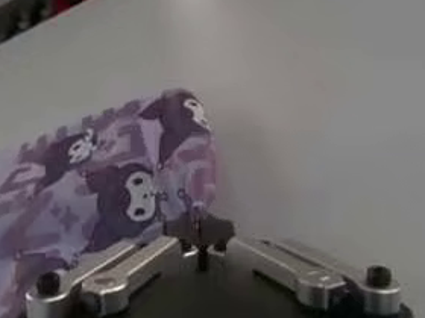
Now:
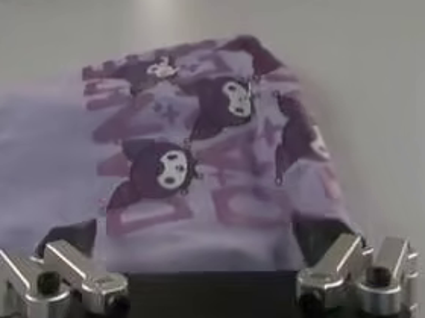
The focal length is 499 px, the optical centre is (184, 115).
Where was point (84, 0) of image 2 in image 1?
[120, 5]
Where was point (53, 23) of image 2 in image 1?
[97, 38]
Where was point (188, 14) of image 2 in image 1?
out of view
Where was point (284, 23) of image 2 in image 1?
out of view
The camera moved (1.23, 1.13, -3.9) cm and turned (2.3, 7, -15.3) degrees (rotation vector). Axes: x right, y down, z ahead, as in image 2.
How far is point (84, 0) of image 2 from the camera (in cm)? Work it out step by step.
In image 1: (120, 5)
Lens distortion: small
Without the rotation = (120, 5) rotated by (-2.3, -7, 15.3) degrees = (88, 2)
Shift in x = 88 − 84 = 4 px, too small to triangulate
Depth by eye ≈ 51.1 cm
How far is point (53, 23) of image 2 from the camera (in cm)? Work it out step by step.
In image 1: (97, 38)
Lens distortion: small
Without the rotation = (97, 38) rotated by (-2.3, -7, 15.3) degrees = (56, 28)
Shift in y = 28 − 23 = 5 px, too small to triangulate
Depth by eye ≈ 47.7 cm
